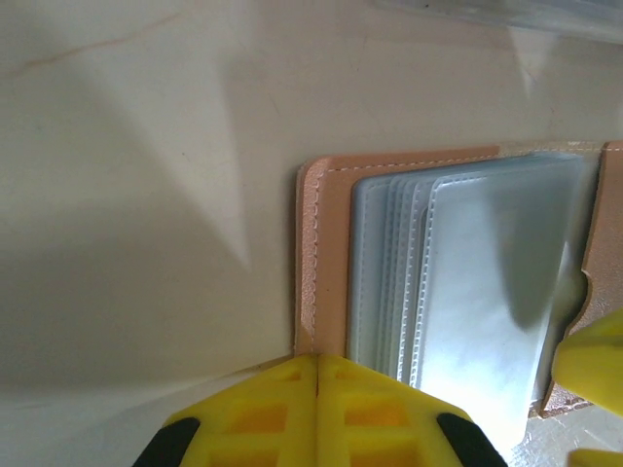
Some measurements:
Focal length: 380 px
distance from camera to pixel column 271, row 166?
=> 7.6 cm
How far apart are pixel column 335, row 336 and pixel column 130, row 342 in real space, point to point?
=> 4.4 cm
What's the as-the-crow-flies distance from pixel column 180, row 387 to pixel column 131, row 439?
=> 1.4 cm
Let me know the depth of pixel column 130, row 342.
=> 7.3 cm
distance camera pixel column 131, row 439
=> 7.9 cm
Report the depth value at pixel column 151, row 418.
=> 8.0 cm
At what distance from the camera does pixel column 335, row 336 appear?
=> 9.0 cm
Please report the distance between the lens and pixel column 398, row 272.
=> 8.4 cm
